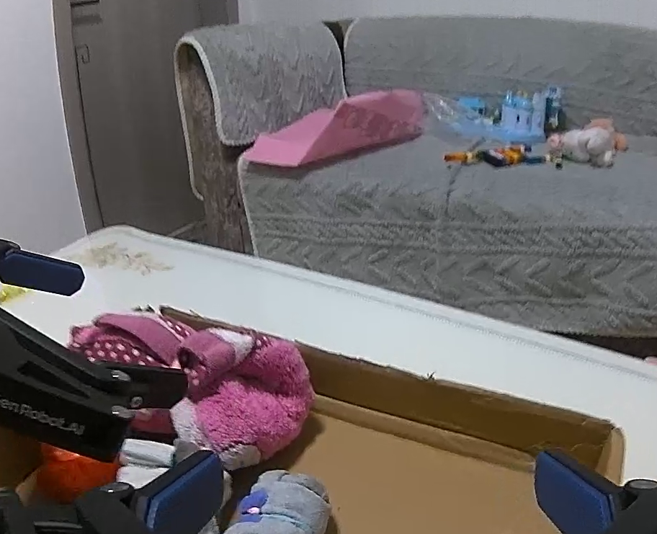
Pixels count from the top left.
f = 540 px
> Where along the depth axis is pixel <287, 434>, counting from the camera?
27.6 centimetres
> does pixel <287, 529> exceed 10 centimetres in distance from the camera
yes
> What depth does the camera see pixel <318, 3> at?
181.5 centimetres
